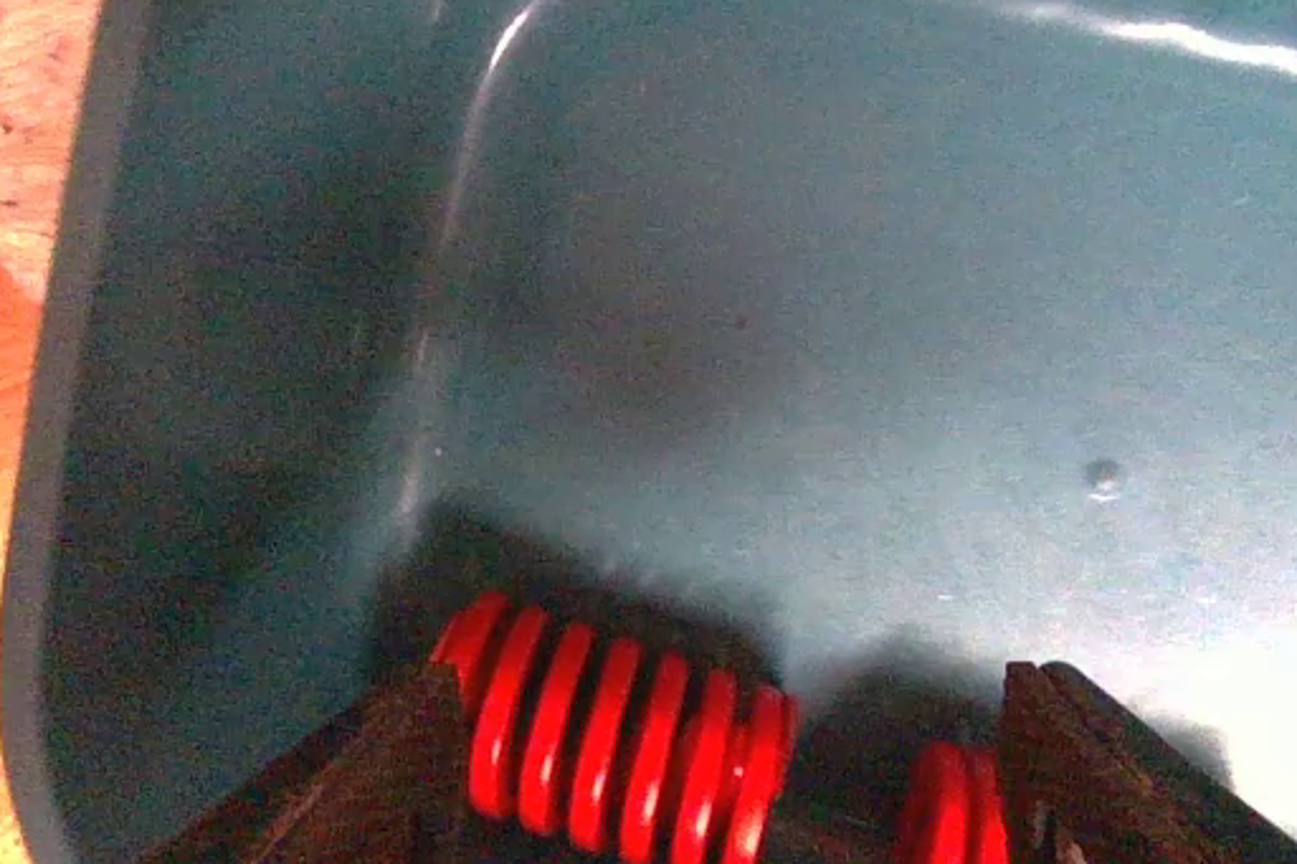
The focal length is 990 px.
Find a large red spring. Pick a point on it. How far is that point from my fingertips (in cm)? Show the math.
Where the fingertips would meet: at (726, 709), depth ≈ 9.5 cm
Large red spring: at (654, 766), depth ≈ 13.1 cm
Ahead = object depth - fingertip depth = 13.1 - 9.5 = 3.6 cm
Right of the fingertips ≈ -0.9 cm
Down from the fingertips ≈ 2.0 cm
Distance = √(ahead² + right² + down²) = √(3.6² + (-0.9)² + 2.0²) = 4.2 cm
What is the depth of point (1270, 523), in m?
0.146
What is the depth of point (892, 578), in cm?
15.3
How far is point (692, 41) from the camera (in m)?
0.151
